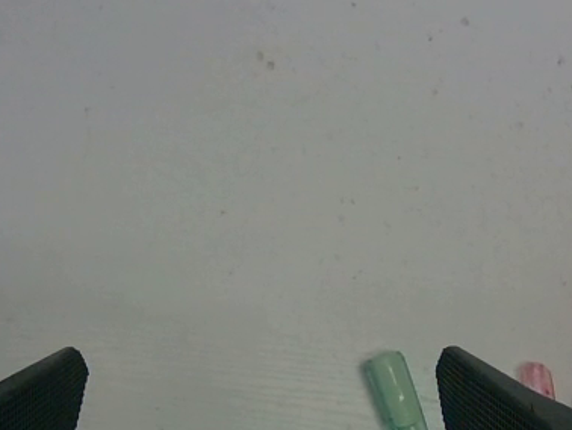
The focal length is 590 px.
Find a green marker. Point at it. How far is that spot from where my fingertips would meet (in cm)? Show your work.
Where the fingertips would meet: at (253, 390), depth ≈ 14.8 cm
Green marker: at (386, 371), depth ≈ 38.2 cm
Forward = object depth − fingertip depth = 38.2 − 14.8 = 23.4 cm
Right of the fingertips ≈ 7.3 cm
Down from the fingertips ≈ 2.7 cm
Total distance = √(forward² + right² + down²) = √(23.4² + 7.3² + 2.7²) = 24.7 cm
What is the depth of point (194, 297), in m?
0.39
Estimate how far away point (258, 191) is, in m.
0.42
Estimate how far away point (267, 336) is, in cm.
39.1
